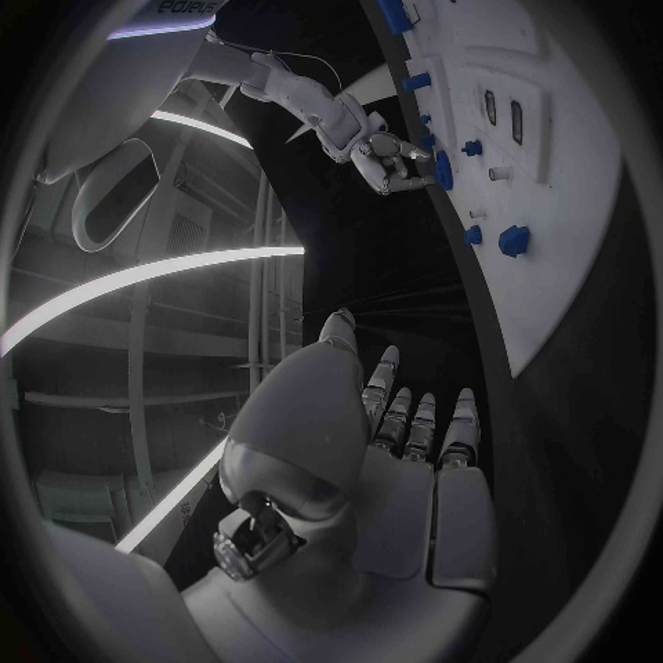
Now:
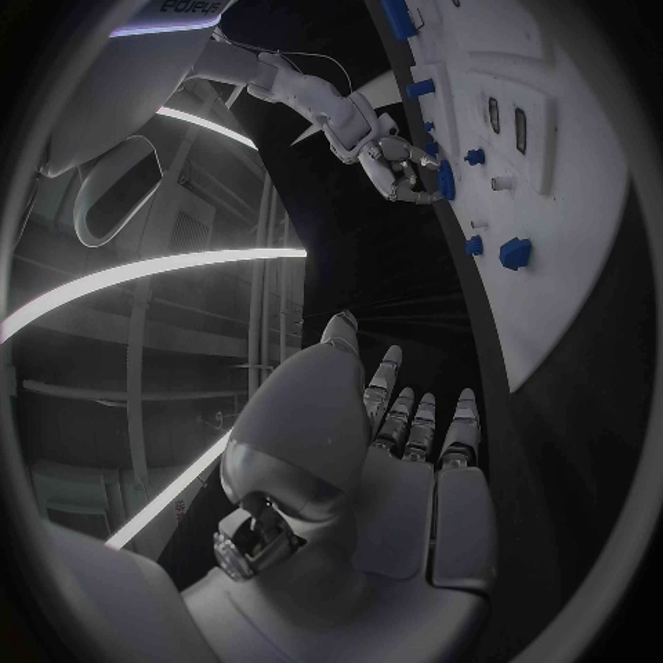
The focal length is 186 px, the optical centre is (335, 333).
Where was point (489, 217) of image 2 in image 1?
[488, 207]
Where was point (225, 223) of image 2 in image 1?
[222, 223]
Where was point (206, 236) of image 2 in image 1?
[203, 238]
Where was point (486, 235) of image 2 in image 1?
[485, 224]
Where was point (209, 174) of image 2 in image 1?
[204, 176]
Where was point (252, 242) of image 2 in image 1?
[249, 241]
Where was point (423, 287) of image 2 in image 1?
[422, 280]
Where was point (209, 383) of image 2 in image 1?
[210, 384]
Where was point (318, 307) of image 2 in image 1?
[318, 303]
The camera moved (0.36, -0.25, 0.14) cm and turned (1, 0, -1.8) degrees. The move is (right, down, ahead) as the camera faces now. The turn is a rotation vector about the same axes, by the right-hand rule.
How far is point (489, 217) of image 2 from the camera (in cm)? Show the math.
Match in image 1: (488, 207)
Lens distortion: too large to triangulate
Depth: about 14.3 cm
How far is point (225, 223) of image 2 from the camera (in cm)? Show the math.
Match in image 1: (222, 223)
Lens distortion: too large to triangulate
Depth: about 242.4 cm
